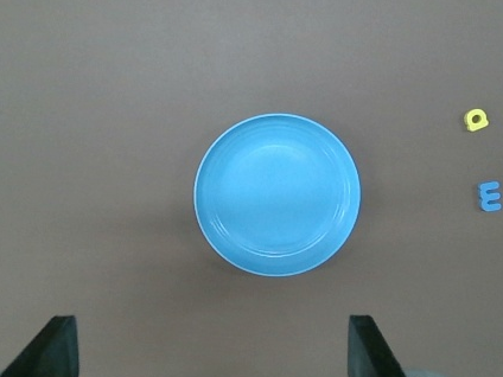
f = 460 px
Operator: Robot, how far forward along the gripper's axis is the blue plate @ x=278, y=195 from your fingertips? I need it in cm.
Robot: Moving straight along its axis, the tool tip reaches the level of the blue plate @ x=278, y=195 after 39.7 cm.
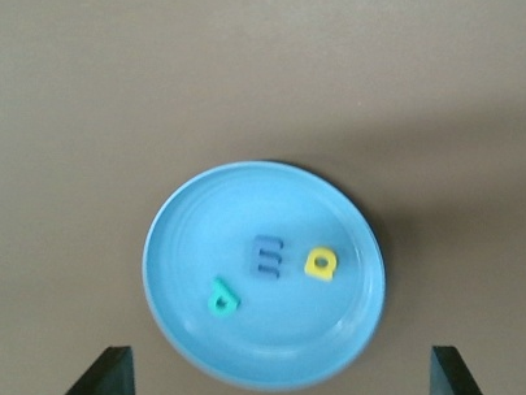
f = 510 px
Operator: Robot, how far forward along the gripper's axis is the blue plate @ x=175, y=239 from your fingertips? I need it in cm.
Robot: Moving straight along its axis, the tool tip reaches the level of the blue plate @ x=175, y=239 after 25.0 cm.
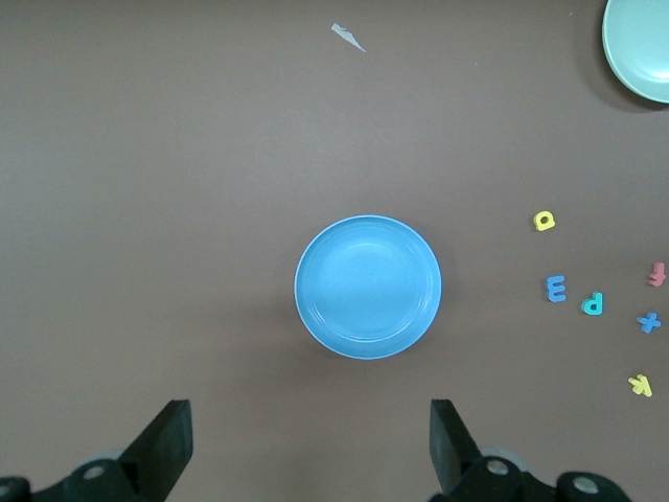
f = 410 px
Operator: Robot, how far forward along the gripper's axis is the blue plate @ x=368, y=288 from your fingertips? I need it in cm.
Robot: Moving straight along its axis, the tool tip reaches the level of the blue plate @ x=368, y=288 after 39.6 cm.
